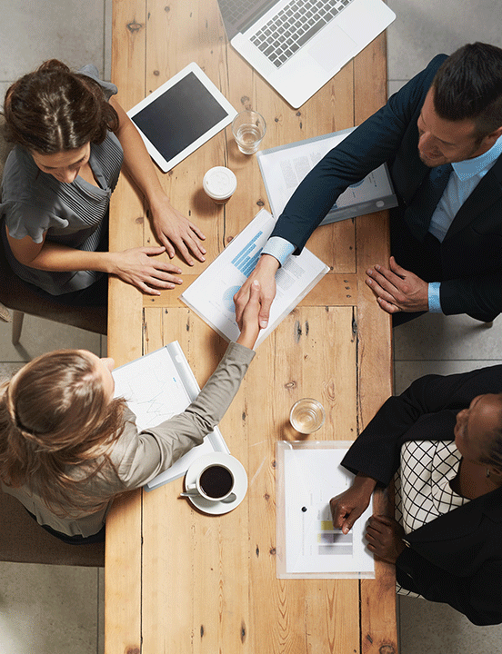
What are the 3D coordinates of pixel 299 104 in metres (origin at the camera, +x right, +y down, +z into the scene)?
(0.14, -0.66, 1.57)

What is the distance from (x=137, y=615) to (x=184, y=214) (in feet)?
3.48

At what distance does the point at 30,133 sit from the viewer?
116 cm

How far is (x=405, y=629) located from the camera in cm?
213

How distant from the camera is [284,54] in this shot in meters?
1.61

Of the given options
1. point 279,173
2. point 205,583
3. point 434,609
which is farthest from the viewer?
point 434,609

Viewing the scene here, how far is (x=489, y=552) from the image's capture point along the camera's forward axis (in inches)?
48.8

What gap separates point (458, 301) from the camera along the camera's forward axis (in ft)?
5.23

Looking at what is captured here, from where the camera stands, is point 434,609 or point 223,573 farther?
point 434,609

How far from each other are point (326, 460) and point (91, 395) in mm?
634

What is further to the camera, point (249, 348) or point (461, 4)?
point (461, 4)

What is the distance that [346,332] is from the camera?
4.76 feet

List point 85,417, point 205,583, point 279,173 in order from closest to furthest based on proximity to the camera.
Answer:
point 85,417
point 205,583
point 279,173

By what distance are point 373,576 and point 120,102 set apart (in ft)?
4.90

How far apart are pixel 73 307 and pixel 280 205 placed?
82cm

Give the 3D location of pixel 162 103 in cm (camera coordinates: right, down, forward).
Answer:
(-26, -67, 159)

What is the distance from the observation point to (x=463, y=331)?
233 centimetres

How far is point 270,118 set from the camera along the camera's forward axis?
158 cm

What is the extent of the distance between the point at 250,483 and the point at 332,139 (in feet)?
3.31

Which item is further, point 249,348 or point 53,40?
point 53,40

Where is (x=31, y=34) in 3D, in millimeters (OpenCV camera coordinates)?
(-1030, -1376, 2490)

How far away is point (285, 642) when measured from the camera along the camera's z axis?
4.25ft

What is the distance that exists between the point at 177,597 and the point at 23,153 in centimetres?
116
